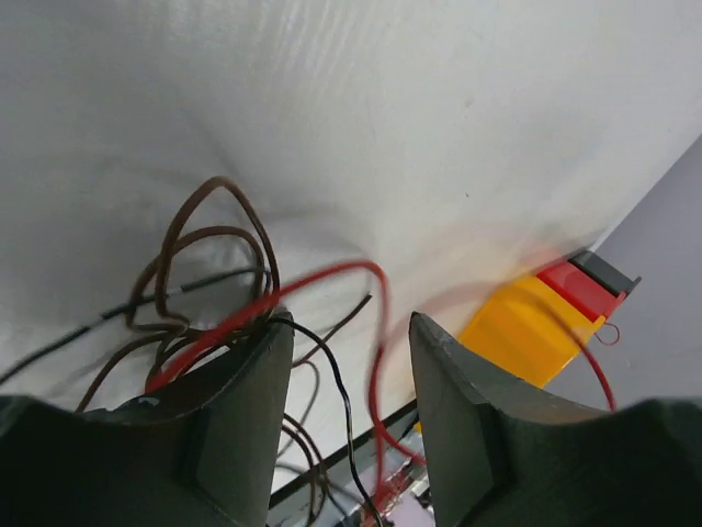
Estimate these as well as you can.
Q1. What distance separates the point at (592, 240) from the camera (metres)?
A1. about 0.585 metres

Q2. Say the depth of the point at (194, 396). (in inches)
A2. about 3.0 inches

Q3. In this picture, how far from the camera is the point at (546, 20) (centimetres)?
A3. about 13.0 centimetres

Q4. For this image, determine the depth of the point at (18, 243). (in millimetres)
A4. about 70 millimetres

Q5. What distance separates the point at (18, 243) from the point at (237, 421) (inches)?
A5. about 1.9 inches

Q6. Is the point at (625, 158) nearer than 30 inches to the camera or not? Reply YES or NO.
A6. YES

